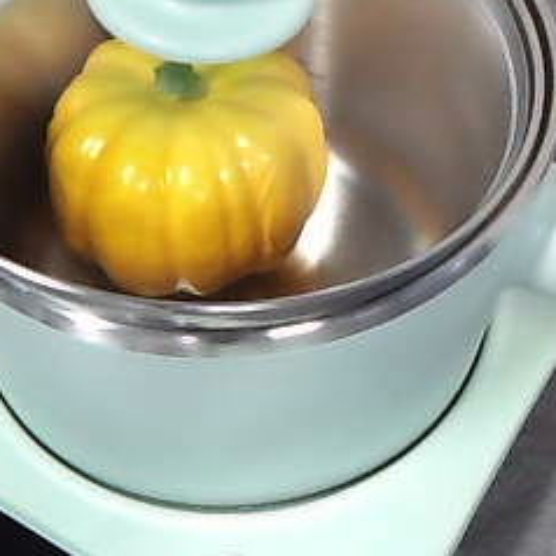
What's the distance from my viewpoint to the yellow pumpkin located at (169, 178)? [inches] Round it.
11 inches
